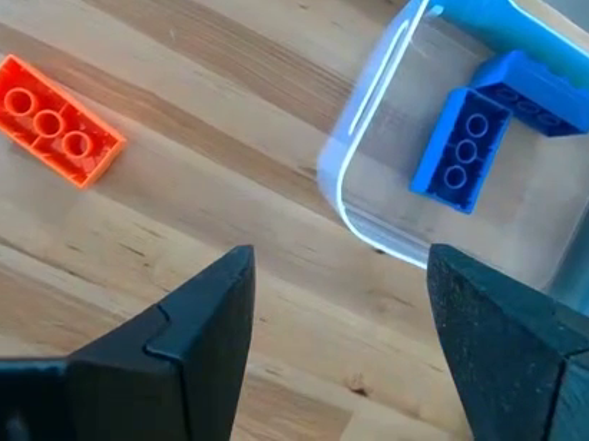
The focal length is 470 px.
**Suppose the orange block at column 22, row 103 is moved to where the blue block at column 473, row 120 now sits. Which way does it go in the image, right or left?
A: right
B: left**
A

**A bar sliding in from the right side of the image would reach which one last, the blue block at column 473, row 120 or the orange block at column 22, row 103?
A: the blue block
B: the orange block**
B

